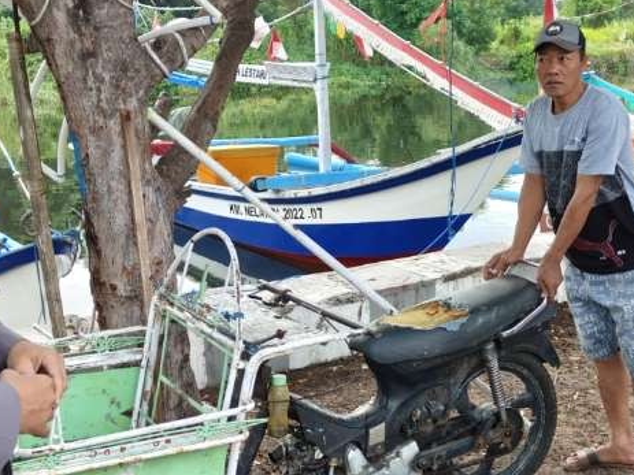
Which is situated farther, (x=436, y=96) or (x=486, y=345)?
(x=436, y=96)

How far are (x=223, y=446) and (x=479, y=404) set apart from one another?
1.66 meters

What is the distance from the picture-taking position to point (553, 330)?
213 inches

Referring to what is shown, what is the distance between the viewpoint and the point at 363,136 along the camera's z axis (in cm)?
2326

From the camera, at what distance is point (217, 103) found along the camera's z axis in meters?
4.37

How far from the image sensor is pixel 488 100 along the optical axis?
34.8 feet

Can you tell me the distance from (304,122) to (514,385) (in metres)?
21.8

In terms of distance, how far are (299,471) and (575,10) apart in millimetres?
35404

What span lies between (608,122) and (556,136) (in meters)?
0.22

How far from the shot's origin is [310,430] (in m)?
2.96

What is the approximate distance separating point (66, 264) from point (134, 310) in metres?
4.27

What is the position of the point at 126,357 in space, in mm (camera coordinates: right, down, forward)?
(-579, 370, 3185)

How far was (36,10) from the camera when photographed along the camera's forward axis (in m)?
3.24

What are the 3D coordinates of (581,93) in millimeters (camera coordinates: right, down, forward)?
(933, -507, 3537)

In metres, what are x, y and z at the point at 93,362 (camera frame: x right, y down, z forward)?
(-0.67, 0.38, 3.14)

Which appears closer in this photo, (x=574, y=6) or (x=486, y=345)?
(x=486, y=345)

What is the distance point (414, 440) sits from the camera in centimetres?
316

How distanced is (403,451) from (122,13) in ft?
5.46

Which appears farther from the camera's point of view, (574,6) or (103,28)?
(574,6)

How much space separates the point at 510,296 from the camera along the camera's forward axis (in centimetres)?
335

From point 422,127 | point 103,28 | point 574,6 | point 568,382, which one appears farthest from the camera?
point 574,6

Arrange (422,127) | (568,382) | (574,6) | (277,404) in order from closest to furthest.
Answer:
1. (277,404)
2. (568,382)
3. (422,127)
4. (574,6)

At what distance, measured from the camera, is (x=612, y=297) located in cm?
352
